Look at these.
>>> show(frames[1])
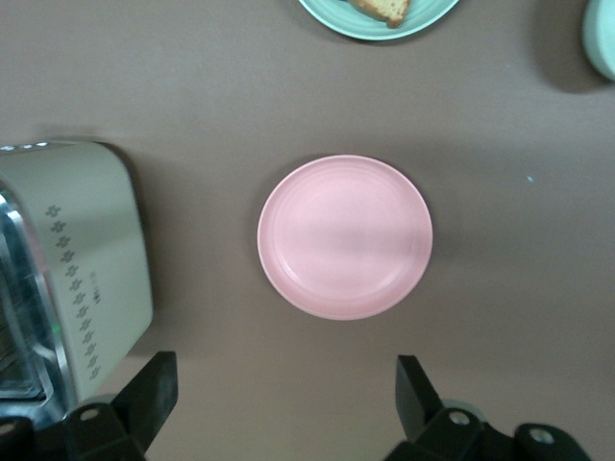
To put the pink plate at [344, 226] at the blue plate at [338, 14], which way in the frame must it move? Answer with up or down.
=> up
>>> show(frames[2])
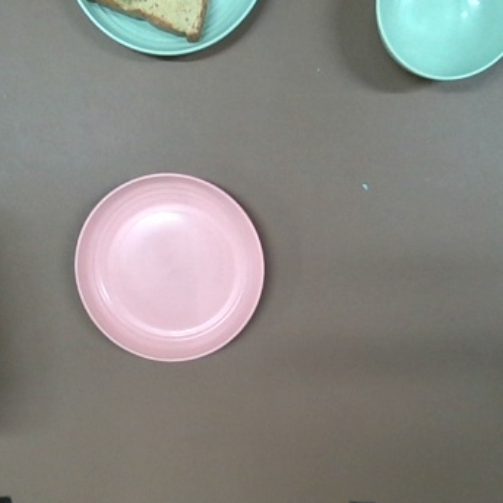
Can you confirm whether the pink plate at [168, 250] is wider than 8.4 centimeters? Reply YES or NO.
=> YES
